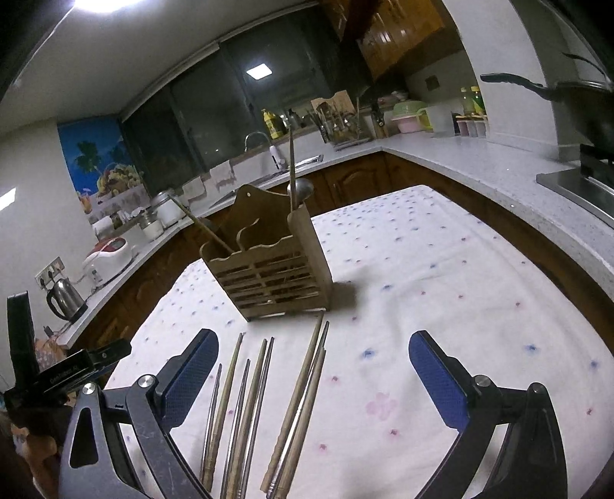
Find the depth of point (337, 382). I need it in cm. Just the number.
21.6

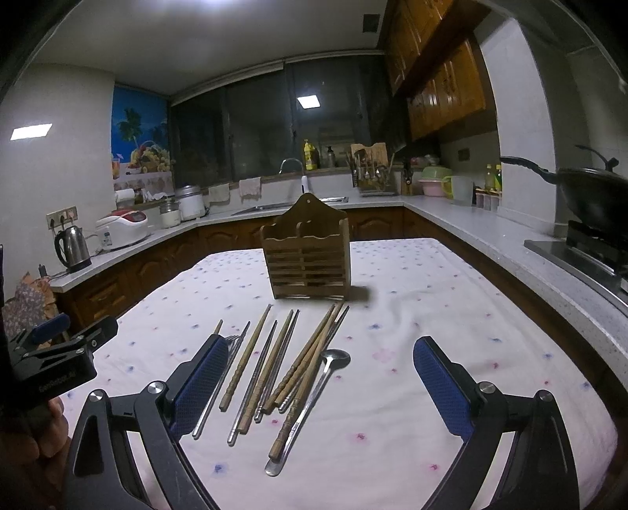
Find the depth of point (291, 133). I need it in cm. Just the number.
192.6

